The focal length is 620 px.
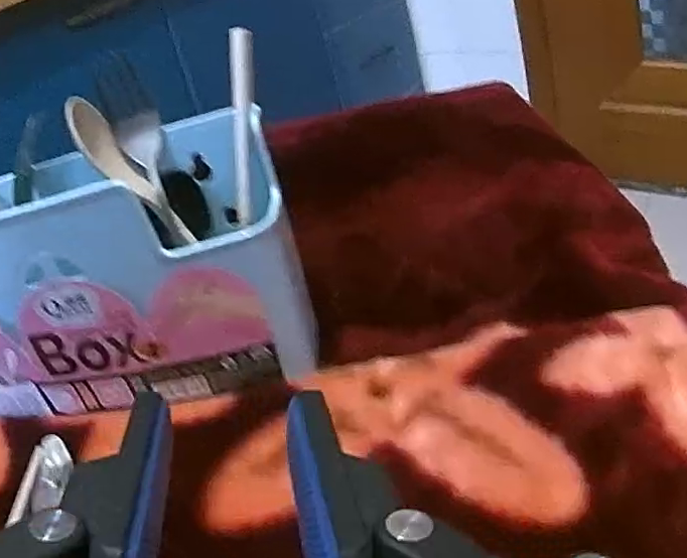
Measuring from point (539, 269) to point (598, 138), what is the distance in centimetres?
126.4

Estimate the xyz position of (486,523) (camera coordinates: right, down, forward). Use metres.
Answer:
(0.049, 0.080, 0.189)

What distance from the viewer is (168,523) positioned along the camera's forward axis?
0.700 ft

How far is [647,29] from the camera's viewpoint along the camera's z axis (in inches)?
47.06

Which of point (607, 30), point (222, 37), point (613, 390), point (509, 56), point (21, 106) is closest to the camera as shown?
point (613, 390)

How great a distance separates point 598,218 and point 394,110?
248 millimetres

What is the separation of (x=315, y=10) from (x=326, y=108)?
0.681 feet

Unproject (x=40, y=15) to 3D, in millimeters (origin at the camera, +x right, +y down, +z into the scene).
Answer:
(-400, -362, 712)

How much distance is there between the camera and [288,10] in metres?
1.12

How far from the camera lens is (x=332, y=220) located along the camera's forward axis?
0.38 meters

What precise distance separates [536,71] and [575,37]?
14.0 cm

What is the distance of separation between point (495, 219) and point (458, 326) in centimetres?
6.6

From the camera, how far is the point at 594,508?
18.4cm

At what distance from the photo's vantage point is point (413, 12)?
148.6 cm

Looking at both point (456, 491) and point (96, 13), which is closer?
point (456, 491)

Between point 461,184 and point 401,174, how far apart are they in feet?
0.16

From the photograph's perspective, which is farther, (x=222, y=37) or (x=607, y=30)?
(x=607, y=30)

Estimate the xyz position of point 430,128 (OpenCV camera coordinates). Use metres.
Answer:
(0.068, -0.112, 0.457)

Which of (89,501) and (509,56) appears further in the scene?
(509,56)

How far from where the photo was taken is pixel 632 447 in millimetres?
199

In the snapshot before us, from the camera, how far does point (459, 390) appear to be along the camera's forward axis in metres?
0.24

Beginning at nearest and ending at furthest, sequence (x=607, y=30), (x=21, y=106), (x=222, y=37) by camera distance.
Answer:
(x=21, y=106)
(x=222, y=37)
(x=607, y=30)

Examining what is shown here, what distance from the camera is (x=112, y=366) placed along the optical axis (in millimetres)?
265
